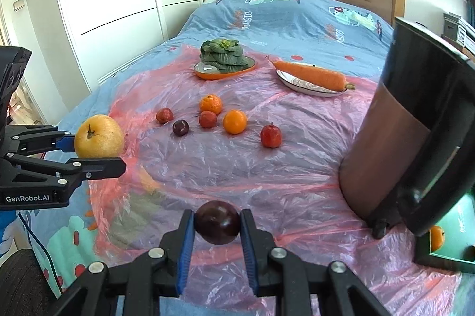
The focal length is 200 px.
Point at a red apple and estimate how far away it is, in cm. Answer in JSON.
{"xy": [270, 134], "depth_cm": 29.0}
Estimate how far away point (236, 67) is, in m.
0.486
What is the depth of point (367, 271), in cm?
14.9
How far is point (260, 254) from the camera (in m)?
0.079
